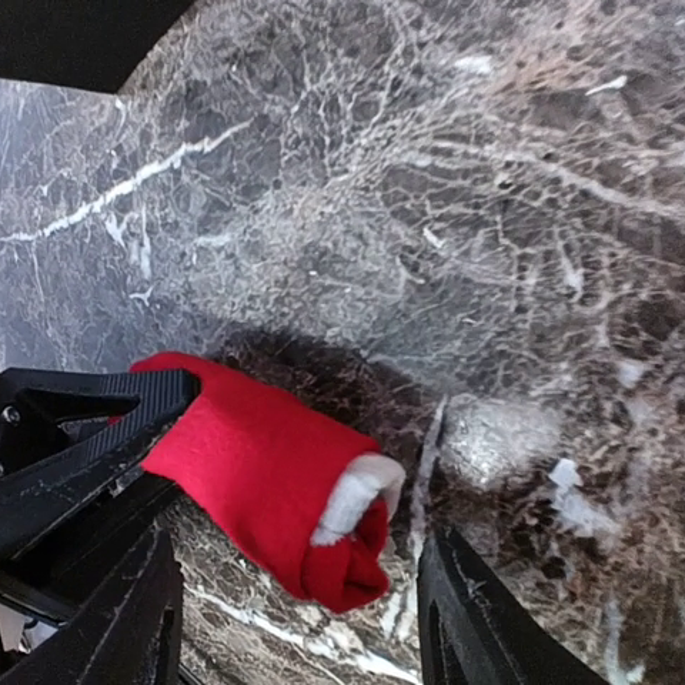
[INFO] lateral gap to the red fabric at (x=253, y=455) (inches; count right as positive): -0.4
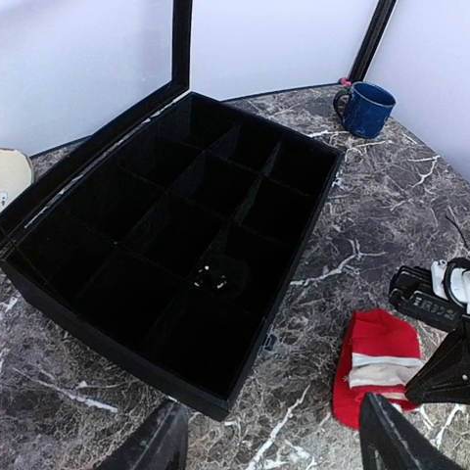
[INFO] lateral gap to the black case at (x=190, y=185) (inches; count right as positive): -3.8
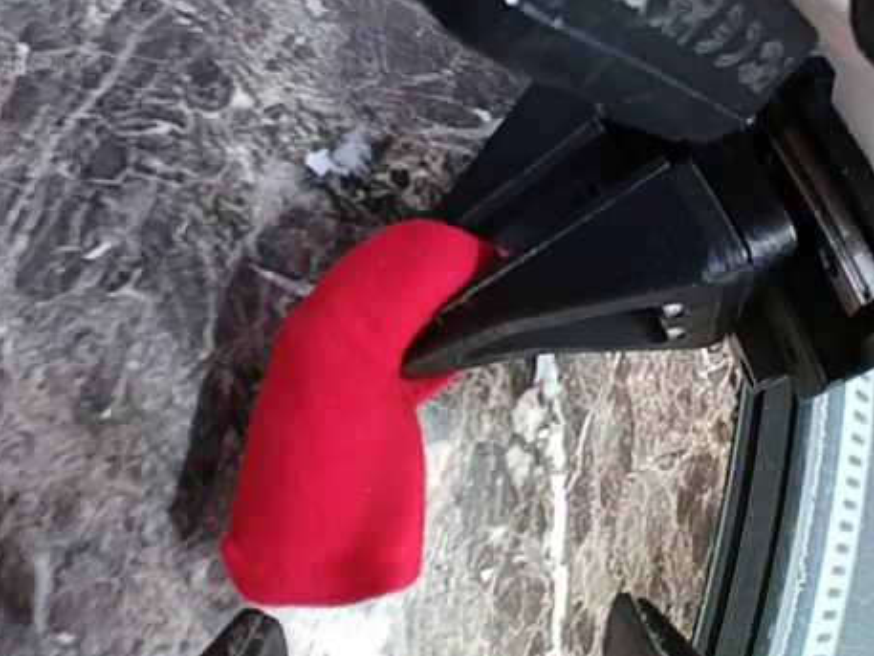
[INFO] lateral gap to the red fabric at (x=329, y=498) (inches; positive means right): -0.8
